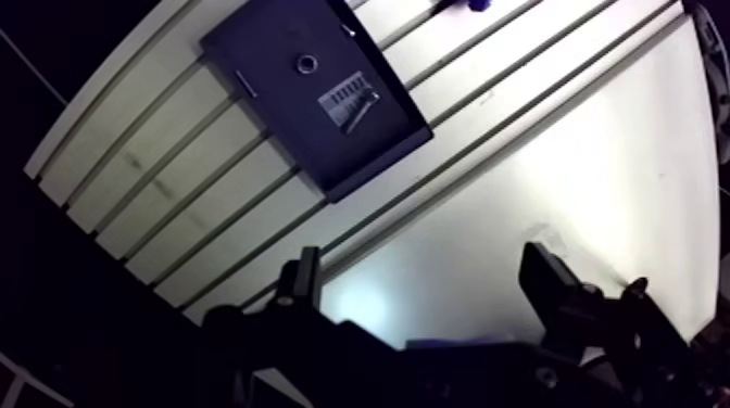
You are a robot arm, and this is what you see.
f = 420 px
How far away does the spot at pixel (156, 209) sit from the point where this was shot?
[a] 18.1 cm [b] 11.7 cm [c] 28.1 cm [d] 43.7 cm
[d]

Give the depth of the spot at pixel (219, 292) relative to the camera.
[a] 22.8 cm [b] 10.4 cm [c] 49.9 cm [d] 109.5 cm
[c]

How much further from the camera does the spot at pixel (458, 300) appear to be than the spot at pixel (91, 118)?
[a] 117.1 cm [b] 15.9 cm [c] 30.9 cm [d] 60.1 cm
[b]

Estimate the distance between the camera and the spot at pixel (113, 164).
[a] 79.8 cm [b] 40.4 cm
[b]

